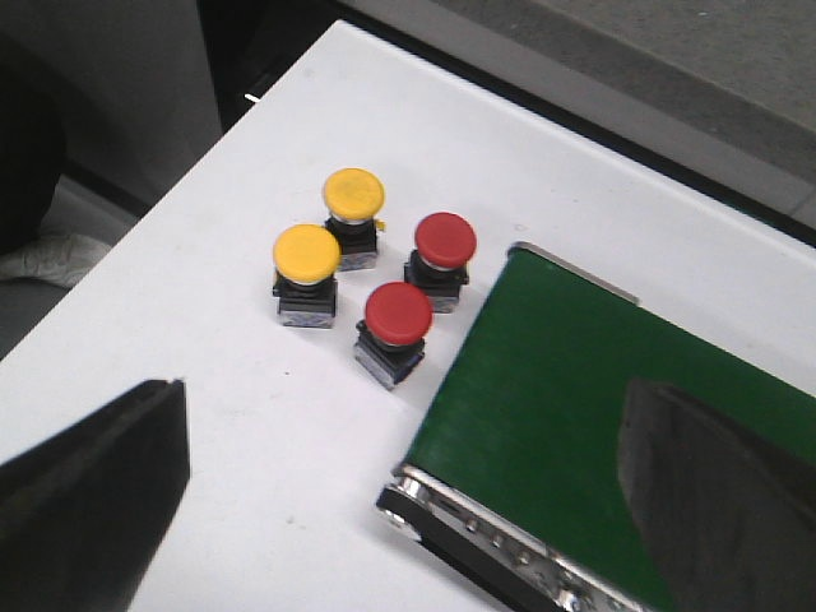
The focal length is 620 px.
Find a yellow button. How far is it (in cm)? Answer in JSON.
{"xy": [304, 251], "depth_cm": 35.3}
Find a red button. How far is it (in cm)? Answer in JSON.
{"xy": [398, 309], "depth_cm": 34.5}
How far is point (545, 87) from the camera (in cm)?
53.1
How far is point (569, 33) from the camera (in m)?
0.473
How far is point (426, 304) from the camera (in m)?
0.349
